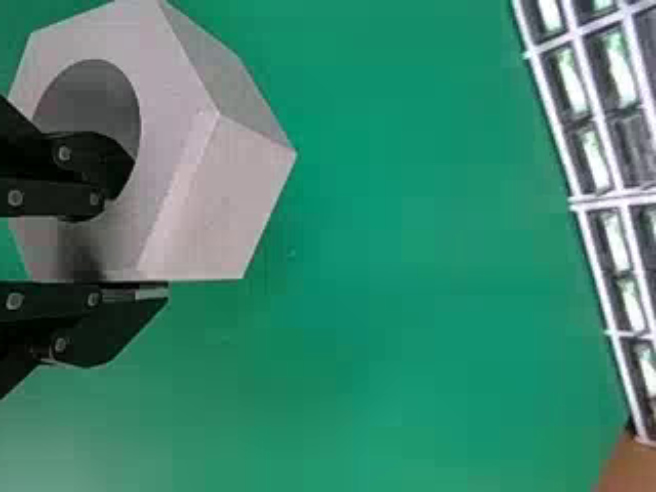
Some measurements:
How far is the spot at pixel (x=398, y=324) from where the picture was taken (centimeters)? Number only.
32.9

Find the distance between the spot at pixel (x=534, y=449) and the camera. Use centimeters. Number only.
41.9

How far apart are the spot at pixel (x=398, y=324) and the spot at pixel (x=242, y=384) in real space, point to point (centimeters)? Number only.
12.5

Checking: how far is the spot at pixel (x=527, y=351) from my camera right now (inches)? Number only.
16.5

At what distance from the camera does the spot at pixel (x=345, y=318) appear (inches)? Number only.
11.9

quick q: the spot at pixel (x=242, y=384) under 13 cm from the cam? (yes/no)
no

